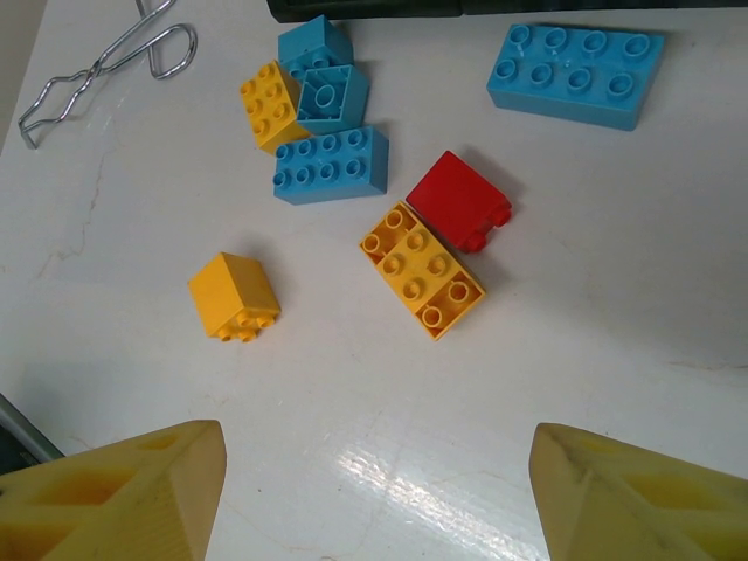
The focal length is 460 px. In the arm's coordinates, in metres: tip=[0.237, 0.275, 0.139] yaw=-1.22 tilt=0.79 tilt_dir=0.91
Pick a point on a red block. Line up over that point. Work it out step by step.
Red block: pixel (461, 205)
Spot straight below the gripper: (511, 401)
Offset right in the picture: about -0.015 m
Offset up in the picture: about 0.087 m
Picture right, in the arm's axes = (cos(yaw), sin(yaw)) = (cos(-1.22), sin(-1.22)) = (0.344, -0.939)
Picture up, in the arm's axes = (-sin(yaw), cos(yaw)) = (0.939, 0.344)
Move = offset right * picture right + offset up * picture up = -0.015 * (0.344, -0.939) + 0.087 * (0.939, 0.344) = (0.077, 0.044) m
New position = tip + move = (0.237, 0.275) + (0.077, 0.044) = (0.314, 0.319) m
Length of the move = sqrt(0.077^2 + 0.044^2) = 0.089 m
Already lined up (within 0.02 m)? 0.089 >= 0.02, so no
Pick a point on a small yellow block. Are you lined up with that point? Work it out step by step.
Small yellow block: pixel (231, 291)
Spot straight below the gripper: (511, 401)
Offset right in the picture: about -0.140 m
Offset up in the picture: about 0.053 m
Picture right, in the arm's axes = (cos(yaw), sin(yaw)) = (cos(-1.22), sin(-1.22)) = (0.344, -0.939)
Picture up, in the arm's axes = (-sin(yaw), cos(yaw)) = (0.939, 0.344)
Move = offset right * picture right + offset up * picture up = -0.140 * (0.344, -0.939) + 0.053 * (0.939, 0.344) = (0.002, 0.150) m
New position = tip + move = (0.237, 0.275) + (0.002, 0.150) = (0.239, 0.425) m
Length of the move = sqrt(0.002^2 + 0.150^2) = 0.150 m
Lined up (within 0.02 m)? 0.150 >= 0.02, so no
